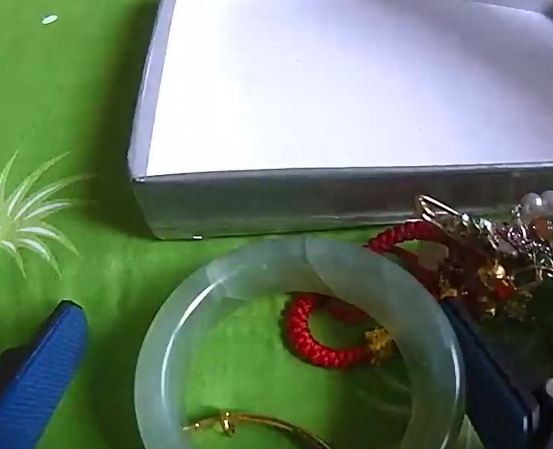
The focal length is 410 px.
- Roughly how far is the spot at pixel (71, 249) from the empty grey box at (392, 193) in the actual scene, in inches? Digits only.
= 4.0
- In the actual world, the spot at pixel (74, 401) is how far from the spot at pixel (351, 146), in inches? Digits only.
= 5.0
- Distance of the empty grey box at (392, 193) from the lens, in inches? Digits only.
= 4.4
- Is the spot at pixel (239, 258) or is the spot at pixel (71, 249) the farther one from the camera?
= spot at pixel (71, 249)
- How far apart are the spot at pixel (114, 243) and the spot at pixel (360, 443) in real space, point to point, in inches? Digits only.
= 3.7
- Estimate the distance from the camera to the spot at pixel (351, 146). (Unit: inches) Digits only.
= 5.8
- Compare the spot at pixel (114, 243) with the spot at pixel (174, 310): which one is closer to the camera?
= spot at pixel (174, 310)
